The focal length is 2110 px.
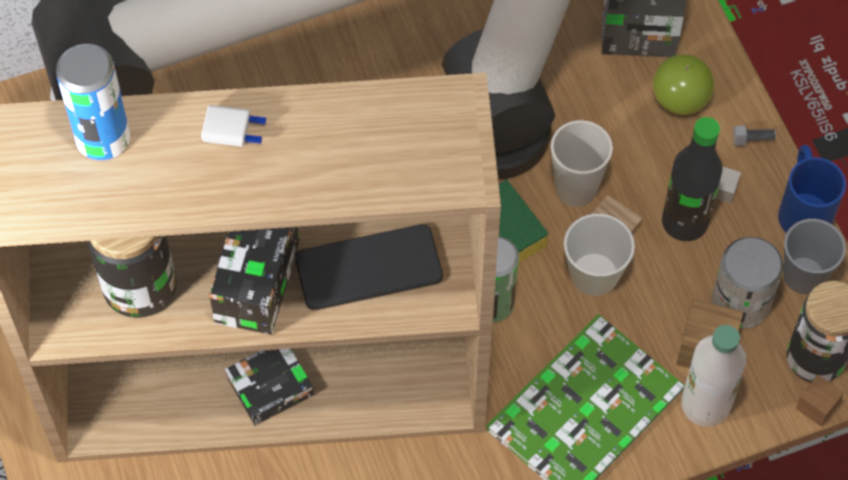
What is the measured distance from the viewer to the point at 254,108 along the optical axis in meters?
2.079

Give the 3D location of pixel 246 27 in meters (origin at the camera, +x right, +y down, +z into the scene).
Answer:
(-0.194, -0.232, 2.301)

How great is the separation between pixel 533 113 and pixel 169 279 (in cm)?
56.6

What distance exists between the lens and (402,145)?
2060 millimetres

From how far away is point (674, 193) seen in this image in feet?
8.437

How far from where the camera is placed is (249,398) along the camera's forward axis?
2.508 m

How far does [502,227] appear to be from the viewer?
2.622m

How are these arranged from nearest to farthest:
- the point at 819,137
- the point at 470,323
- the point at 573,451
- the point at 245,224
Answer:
the point at 245,224 < the point at 470,323 < the point at 573,451 < the point at 819,137

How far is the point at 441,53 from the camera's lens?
9.133ft

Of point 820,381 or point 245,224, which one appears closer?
point 245,224

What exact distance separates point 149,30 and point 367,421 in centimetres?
55.4

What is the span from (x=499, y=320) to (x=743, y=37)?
1.205 metres

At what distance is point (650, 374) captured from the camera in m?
2.555

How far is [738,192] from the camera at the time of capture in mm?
2687

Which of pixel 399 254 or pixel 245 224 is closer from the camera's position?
pixel 245 224

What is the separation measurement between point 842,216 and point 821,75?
10.73 inches

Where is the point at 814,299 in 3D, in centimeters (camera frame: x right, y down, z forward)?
(45.5, 6.9, 245.4)
